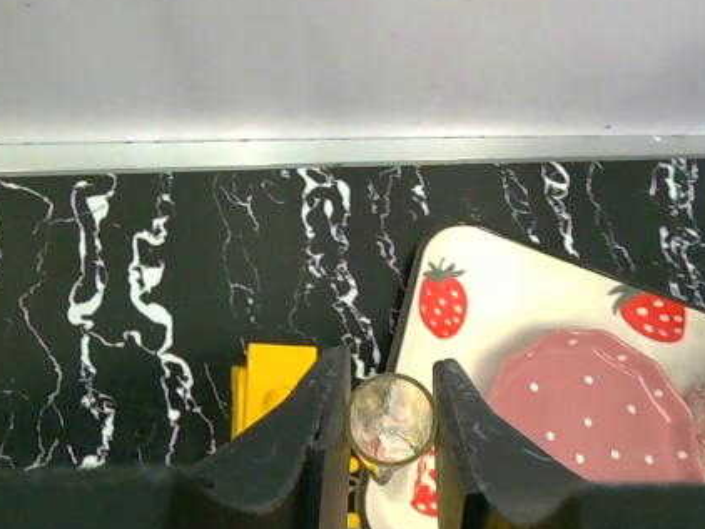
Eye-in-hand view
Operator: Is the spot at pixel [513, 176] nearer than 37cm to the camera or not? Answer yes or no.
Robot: no
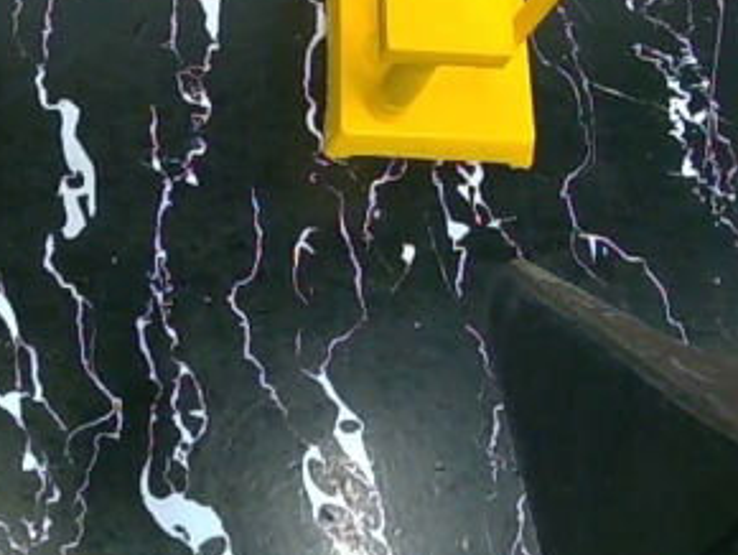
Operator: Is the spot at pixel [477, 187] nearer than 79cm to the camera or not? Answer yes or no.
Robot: yes
